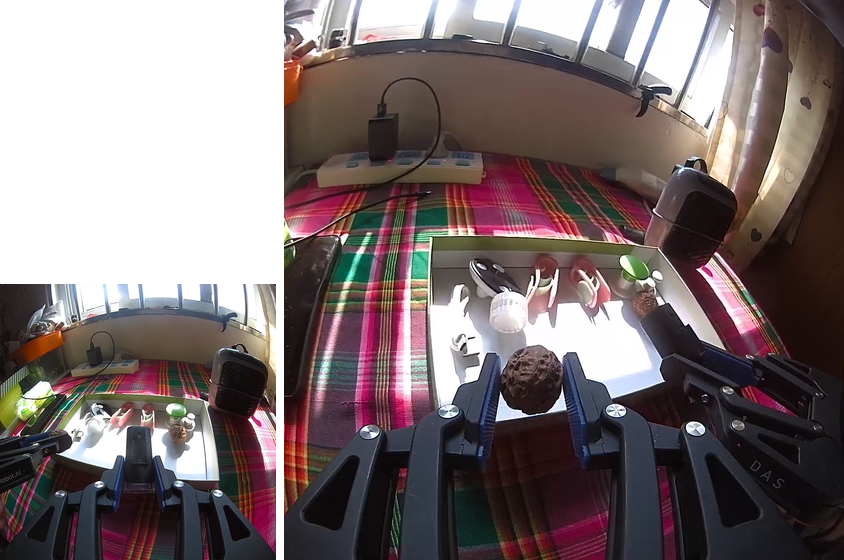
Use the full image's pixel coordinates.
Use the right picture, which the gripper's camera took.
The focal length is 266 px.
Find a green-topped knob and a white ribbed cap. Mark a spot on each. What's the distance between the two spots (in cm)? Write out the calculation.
Green-topped knob: pixel (632, 270), depth ≈ 24.2 cm
White ribbed cap: pixel (508, 311), depth ≈ 18.1 cm
Offset in the image plane ≈ 11.9 cm
Depth offset = 24.2 - 18.1 = 6.1 cm
Distance = √(offset in the image plane² + depth offset²) = √(11.9² + 6.1²) = 13.4 cm
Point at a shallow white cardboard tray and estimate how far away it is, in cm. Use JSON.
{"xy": [617, 377], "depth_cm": 19.3}
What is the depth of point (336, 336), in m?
0.16
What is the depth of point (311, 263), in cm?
17.5
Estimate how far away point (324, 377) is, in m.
0.13
